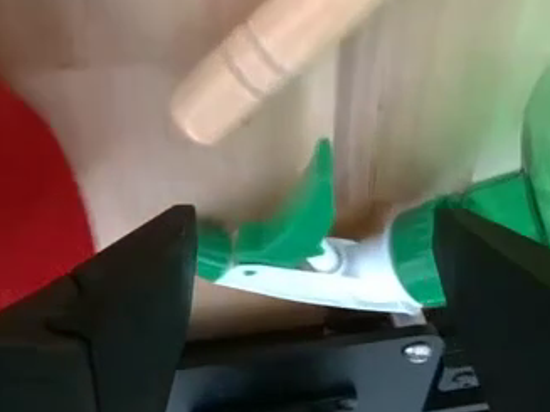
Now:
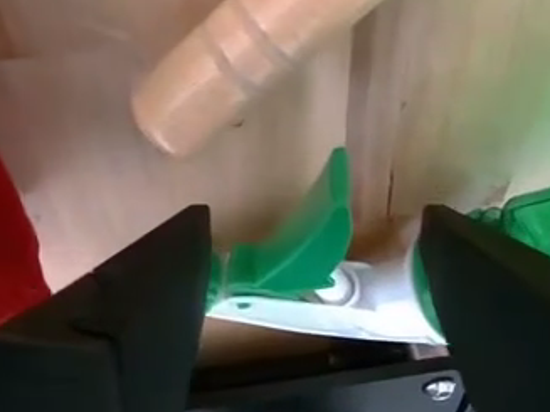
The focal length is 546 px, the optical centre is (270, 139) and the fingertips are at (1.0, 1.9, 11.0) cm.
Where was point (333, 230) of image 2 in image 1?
[319, 209]
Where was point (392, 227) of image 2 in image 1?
[374, 209]
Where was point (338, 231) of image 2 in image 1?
[323, 209]
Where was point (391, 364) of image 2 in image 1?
[375, 330]
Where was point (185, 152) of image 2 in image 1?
[209, 142]
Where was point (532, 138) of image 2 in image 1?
[488, 136]
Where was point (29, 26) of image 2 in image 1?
[89, 44]
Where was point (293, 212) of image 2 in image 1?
[290, 194]
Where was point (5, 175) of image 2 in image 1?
[65, 163]
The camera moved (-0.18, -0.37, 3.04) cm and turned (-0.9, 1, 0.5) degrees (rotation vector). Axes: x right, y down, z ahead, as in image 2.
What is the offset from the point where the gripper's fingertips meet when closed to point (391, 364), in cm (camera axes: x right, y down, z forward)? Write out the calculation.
In image 1: (375, 330)
Lens distortion: small
Corrected for the turn = (375, 330) rotated by (0.9, -1, -0.5) degrees = (366, 319)
Disparity in y = 319 - 364 = -45 px
Pixels from centre = 319 - 139 = 180 px
Depth = (focal length · move down - pixels from centre · move ahead) / disparity = (546 · (-0.37) - 180 · 3.04) / (-45) = (-202.02 - 547.2) / (-45) = -749.22 / (-45) = 16.6 cm
Right of the camera = (x - centre x) · depth / focal length = (391 - 270) · 16.6 / 546 = 3.7 cm
Down from the camera = (y - centre y) · depth / focal length = (364 - 139) · 16.6 / 546 = 6.8 cm
From the fingertips = (right, down, depth) - fingertips = (3.7, 6.8, 16.6) - (1.0, 1.9, 11.0) = (2.7, 4.9, 5.6) cm
Between the fingers? no
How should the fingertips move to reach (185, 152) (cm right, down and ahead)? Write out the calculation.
In image 1: (209, 142)
Lens distortion: small
Corrected for the turn = (209, 142) rotated by (0.9, -1, -0.5) degrees = (199, 134)
Disparity in y = 134 - 152 = -18 px
Pixels from centre = 134 - 139 = -5 px
Depth = (focal length · move down - pixels from centre · move ahead) / disparity = (546 · (-0.37) - (-5) · 3.04) / (-18) = (-202.02 - (-15.2)) / (-18) = -186.82 / (-18) = 10.4 cm
Right of the camera = (x - centre x) · depth / focal length = (185 - 270) · 10.4 / 546 = -1.6 cm
Down from the camera = (y - centre y) · depth / focal length = (152 - 139) · 10.4 / 546 = 0.2 cm
From the fingertips = (right, down, depth) - fingertips = (-1.6, 0.2, 10.4) - (1.0, 1.9, 11.0) = (-2.6, -1.7, -0.6) cm
Between the fingers? maybe
